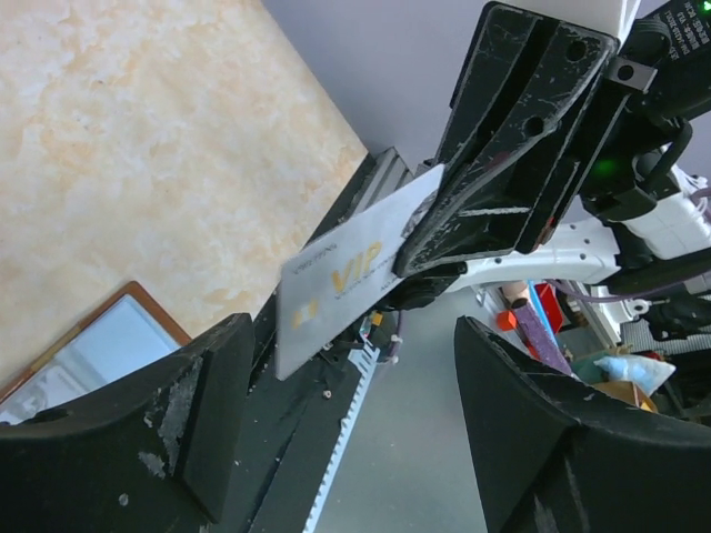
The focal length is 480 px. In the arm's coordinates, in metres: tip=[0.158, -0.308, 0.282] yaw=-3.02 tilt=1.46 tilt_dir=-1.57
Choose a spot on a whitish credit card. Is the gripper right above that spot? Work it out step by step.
Whitish credit card: pixel (337, 278)
Going straight down, the gripper lands at: (313, 342)
Error right in the picture ~ -0.004 m
Error up in the picture ~ 0.018 m
Picture right, in the arm's axes = (cos(yaw), sin(yaw)) = (cos(-3.02), sin(-3.02)) = (-0.993, -0.121)
Picture up, in the arm's axes = (-sin(yaw), cos(yaw)) = (0.121, -0.993)
Move = error right * picture right + error up * picture up = -0.004 * (-0.993, -0.121) + 0.018 * (0.121, -0.993) = (0.006, -0.017) m
Goal = tip + move = (0.158, -0.308) + (0.006, -0.017) = (0.164, -0.325) m
Distance to move = sqrt(0.006**2 + (-0.017)**2) = 0.018 m
Lined up (within 0.02 m)? 0.018 < 0.02, so yes
